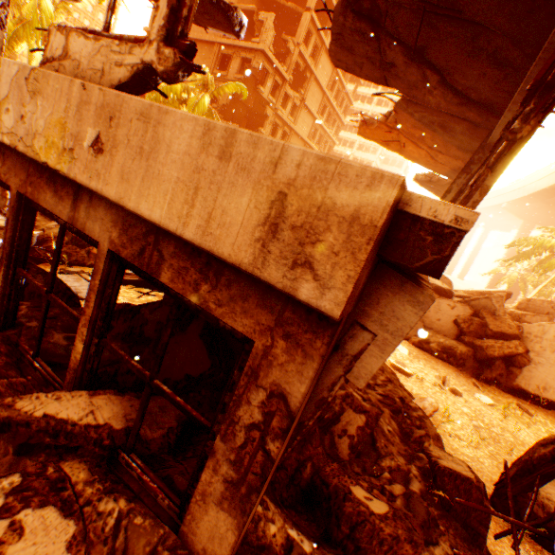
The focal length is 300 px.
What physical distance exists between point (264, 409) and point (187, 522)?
109 centimetres

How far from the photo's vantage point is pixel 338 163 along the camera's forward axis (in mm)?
1358

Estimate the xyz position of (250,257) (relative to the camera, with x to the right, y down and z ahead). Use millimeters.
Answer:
(-143, -109, 1582)

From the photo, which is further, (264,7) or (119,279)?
(264,7)

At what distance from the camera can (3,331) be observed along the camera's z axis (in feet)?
10.2

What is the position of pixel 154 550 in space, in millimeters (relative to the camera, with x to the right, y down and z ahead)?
(-812, 1801, 2020)

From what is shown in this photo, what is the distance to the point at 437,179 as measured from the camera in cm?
1164

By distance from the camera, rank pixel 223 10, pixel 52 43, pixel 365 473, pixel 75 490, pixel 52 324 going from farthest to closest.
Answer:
1. pixel 223 10
2. pixel 365 473
3. pixel 52 324
4. pixel 52 43
5. pixel 75 490

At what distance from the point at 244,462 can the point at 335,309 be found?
1.15 m

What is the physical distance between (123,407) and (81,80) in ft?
8.43

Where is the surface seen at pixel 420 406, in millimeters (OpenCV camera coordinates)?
(2794, 2533, 6132)

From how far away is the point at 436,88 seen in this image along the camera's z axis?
5.19 m

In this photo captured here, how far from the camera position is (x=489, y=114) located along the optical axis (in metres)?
5.02

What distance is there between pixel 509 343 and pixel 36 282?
12622 millimetres

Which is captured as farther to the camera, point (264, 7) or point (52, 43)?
point (264, 7)

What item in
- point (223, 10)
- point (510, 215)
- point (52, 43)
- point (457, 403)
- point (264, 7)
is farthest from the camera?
point (510, 215)

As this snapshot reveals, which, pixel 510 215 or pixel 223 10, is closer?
pixel 223 10

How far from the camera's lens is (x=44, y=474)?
1965mm

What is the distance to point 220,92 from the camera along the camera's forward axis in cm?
2125

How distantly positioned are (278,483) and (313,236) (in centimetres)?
265

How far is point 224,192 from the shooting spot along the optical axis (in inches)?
63.8

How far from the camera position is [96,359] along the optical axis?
98.9 inches

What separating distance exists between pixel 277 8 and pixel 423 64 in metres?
34.7
